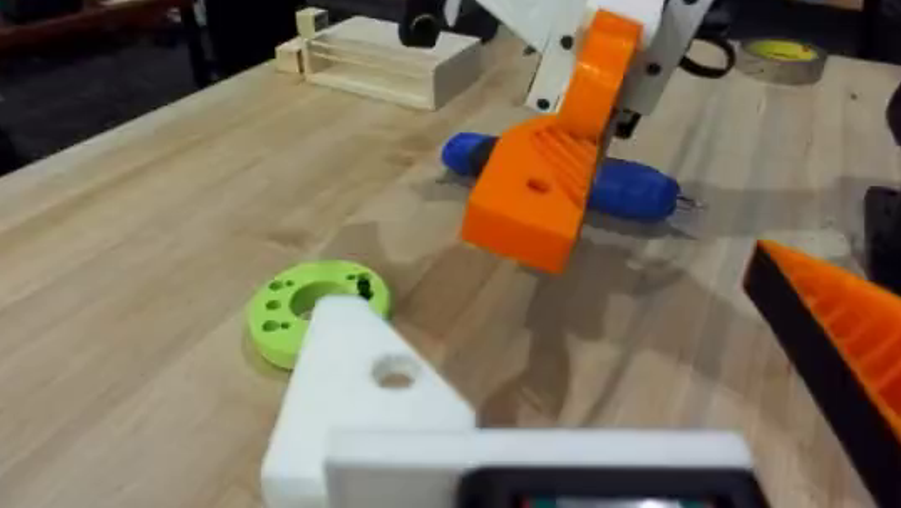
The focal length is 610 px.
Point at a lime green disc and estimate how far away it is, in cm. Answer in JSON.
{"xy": [283, 300], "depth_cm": 38.9}
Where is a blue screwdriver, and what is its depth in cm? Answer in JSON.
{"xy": [633, 191], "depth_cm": 47.8}
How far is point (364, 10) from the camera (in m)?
0.810
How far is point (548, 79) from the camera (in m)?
0.332
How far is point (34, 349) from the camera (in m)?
0.381
